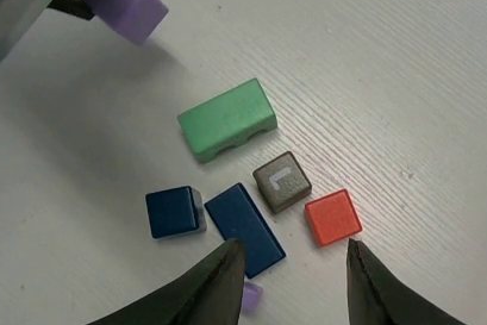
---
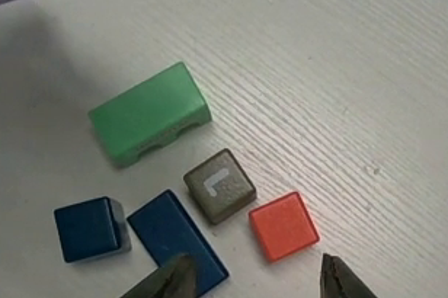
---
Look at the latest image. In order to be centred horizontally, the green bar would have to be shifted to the right.
